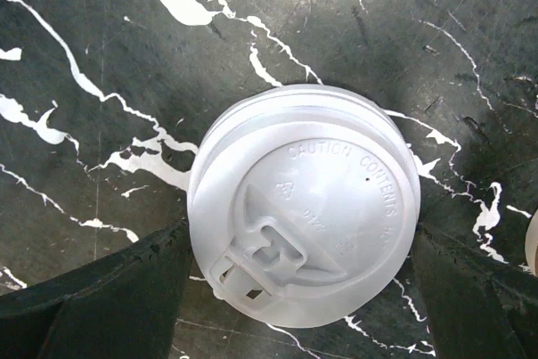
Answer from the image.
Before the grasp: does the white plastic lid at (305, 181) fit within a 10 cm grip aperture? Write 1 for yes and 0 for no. 1
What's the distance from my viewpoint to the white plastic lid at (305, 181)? Roughly 12.4 cm from the viewpoint.
